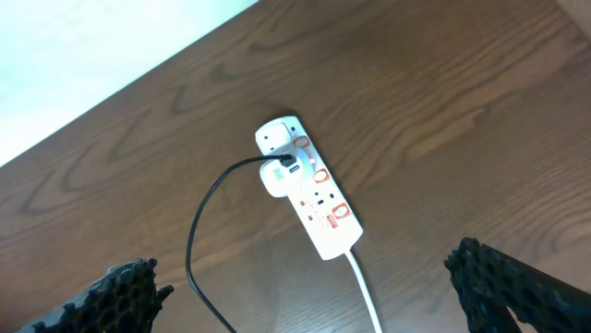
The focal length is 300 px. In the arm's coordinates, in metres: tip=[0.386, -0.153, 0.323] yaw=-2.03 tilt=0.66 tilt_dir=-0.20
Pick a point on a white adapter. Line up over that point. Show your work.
White adapter: at (298, 179)
Going straight down, the gripper lands at: (340, 239)
Gap right in the picture ≈ -0.049 m
Gap up in the picture ≈ 0.075 m
Picture right, in the arm's axes = (cos(yaw), sin(yaw)) = (cos(-2.03), sin(-2.03)) = (-0.443, -0.896)
Picture up, in the arm's axes = (-sin(yaw), cos(yaw)) = (0.896, -0.443)
Move = gap right × picture right + gap up × picture up = -0.049 × (-0.443, -0.896) + 0.075 × (0.896, -0.443) = (0.089, 0.011) m
New position = tip + move = (0.386, -0.153) + (0.089, 0.011) = (0.475, -0.142) m
Distance to move = √(0.089² + 0.011²) = 0.090 m
Lined up already (within 0.02 m)? 0.090 ≥ 0.02, so no
